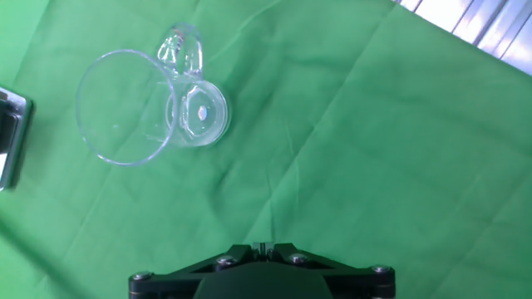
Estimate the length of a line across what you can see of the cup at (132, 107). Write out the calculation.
Real size ≈ 12.7 cm
Edge pixels: (80, 129), (203, 80)
Size in pixels = √((203 − 80)² + (129 − 80)²) = 132 px
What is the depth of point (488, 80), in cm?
33.6
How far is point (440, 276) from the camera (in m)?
0.361
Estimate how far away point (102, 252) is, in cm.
46.4
